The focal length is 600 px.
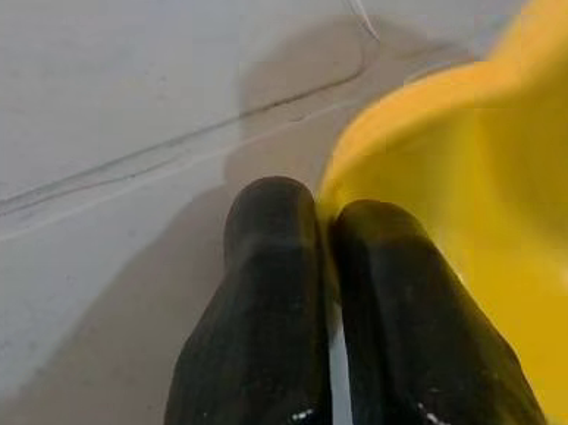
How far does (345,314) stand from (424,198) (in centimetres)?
4.5

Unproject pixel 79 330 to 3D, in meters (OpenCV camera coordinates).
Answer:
(-0.032, 0.018, 0.095)

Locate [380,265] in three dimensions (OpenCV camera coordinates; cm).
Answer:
(1.2, 0.7, 7.5)

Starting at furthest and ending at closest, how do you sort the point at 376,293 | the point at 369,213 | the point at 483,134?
the point at 483,134 → the point at 369,213 → the point at 376,293

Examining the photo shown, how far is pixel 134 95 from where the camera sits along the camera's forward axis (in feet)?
0.361

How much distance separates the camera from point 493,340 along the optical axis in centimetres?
6.6

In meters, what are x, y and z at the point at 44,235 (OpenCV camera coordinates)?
(-0.038, 0.004, 0.097)

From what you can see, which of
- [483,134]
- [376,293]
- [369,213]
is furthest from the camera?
[483,134]

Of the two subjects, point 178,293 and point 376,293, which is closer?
point 376,293

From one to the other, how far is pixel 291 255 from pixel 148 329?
0.035 m

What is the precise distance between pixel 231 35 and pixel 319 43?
2.2 centimetres

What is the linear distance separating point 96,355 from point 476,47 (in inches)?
4.67

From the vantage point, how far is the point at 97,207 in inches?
3.99

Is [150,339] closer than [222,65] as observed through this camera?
Yes

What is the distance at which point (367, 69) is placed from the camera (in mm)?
136

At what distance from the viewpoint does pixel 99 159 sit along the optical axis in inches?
4.09

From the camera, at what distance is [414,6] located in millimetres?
151

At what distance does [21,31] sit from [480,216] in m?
0.097

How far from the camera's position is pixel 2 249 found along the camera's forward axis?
0.306 feet

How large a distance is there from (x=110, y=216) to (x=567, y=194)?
9.4 centimetres

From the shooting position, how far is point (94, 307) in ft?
0.317

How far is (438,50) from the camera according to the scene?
0.147 meters
